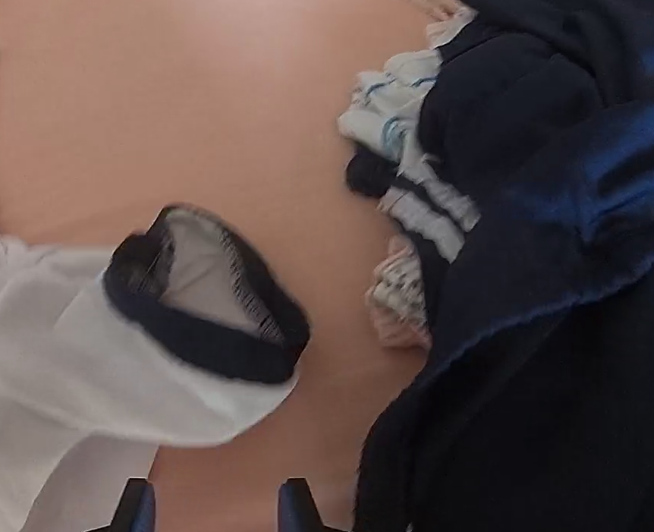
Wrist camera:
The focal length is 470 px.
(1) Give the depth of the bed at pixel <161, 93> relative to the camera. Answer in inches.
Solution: 10.3 inches
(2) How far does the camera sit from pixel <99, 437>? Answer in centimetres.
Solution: 14.7 centimetres
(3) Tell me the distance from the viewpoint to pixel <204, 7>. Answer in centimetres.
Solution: 32.9 centimetres
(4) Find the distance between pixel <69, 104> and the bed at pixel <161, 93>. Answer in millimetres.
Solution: 63 millimetres
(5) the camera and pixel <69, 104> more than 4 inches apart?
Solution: Yes
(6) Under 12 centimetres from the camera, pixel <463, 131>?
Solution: No
